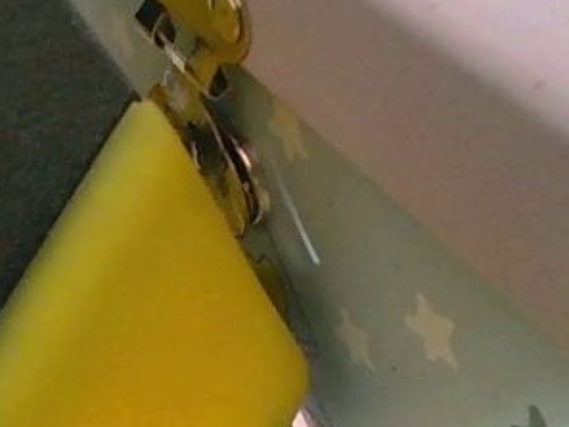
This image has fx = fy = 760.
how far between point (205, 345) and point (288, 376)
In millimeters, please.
15 mm or so.
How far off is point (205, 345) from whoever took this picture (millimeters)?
64 mm.
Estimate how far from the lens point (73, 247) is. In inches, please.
Depth: 2.1 in.
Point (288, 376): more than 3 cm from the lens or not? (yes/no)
yes
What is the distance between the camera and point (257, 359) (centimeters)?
Its depth is about 7.1 cm.
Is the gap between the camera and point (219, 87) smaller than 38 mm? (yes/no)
no
